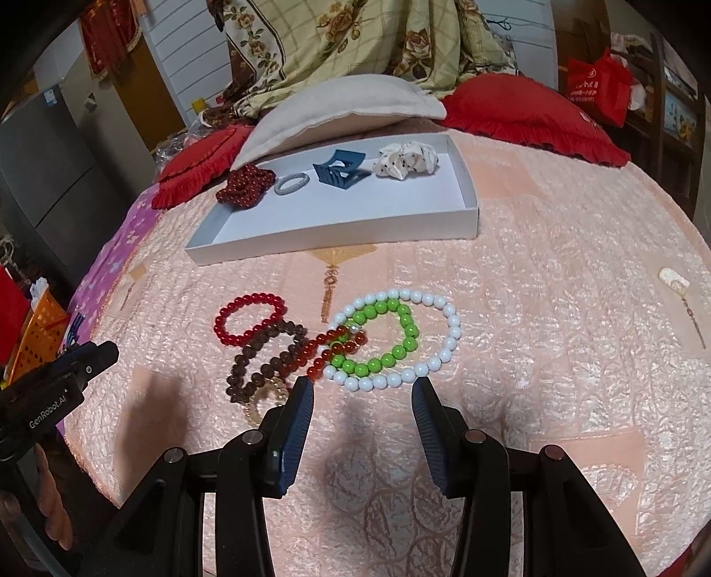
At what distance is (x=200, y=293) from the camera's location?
278 millimetres

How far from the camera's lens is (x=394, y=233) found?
0.238 meters

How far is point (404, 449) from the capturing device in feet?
0.482

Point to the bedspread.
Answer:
[556, 355]

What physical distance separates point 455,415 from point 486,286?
0.140 metres

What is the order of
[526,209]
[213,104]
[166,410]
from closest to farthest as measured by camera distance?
[166,410]
[526,209]
[213,104]

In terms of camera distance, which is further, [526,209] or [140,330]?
[140,330]

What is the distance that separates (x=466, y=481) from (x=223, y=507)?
0.065 metres

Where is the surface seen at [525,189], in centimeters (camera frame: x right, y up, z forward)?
(20.0, 15.0, 25.7)

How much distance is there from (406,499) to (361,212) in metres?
0.269

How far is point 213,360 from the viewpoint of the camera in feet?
0.713

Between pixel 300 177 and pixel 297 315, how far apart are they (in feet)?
0.867

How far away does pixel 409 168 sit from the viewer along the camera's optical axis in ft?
0.964

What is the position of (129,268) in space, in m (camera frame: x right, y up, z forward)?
(-0.466, 0.096, 0.408)

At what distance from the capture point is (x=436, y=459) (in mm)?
77

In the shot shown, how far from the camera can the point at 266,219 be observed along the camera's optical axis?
1.078 ft

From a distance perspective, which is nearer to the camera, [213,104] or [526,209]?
[526,209]

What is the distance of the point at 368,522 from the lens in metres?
0.125
